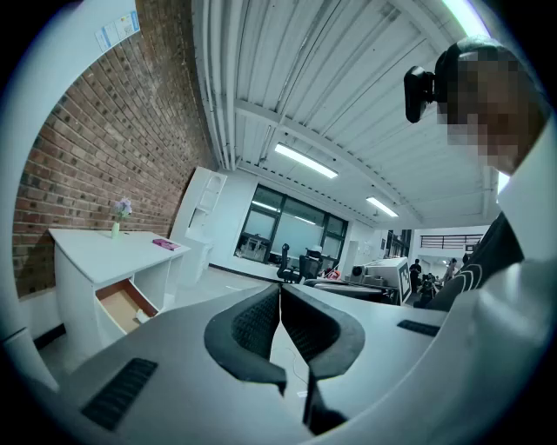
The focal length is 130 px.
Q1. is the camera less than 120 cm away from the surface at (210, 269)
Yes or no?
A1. no

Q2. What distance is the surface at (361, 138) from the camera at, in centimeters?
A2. 174.4 cm

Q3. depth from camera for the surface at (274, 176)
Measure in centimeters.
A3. 380.2 cm

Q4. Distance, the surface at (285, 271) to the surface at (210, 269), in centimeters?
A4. 191.9 cm

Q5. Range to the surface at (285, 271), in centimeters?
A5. 326.4 cm

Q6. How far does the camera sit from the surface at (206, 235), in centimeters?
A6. 320.1 cm

